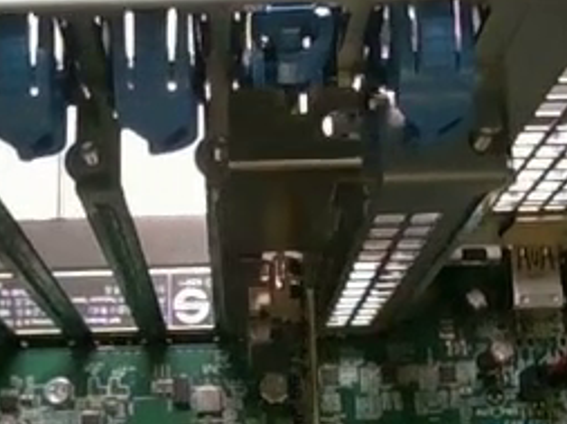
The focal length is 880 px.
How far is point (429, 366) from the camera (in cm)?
24.0
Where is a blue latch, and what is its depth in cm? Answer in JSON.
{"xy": [21, 95], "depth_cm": 12.6}
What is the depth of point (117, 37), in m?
0.13
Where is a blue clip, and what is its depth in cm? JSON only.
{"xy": [155, 84], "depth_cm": 12.6}
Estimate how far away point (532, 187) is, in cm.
19.7
